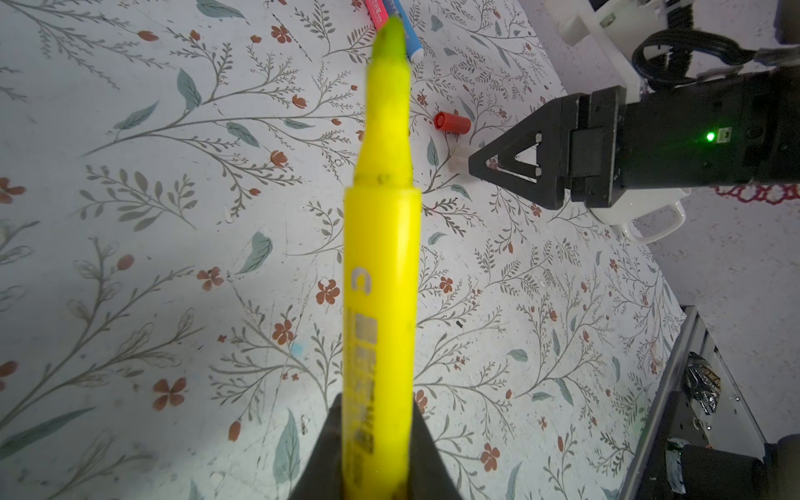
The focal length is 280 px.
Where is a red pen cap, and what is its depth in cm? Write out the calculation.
Pixel: (448, 122)
Endpoints: (433, 119), (470, 127)
Apparent size = √((470 - 433)² + (127 - 119)²) = 38 px
Physical size ≈ 4.1 cm
Depth = focal length × physical size / apparent size = 280 × 4.1 / 38 = 30.2 cm
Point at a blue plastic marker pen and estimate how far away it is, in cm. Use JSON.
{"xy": [415, 44], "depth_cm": 29.2}
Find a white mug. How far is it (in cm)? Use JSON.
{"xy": [637, 202], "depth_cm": 36.4}
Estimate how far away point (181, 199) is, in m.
0.16
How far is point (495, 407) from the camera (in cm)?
22.6
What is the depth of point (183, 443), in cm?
13.4
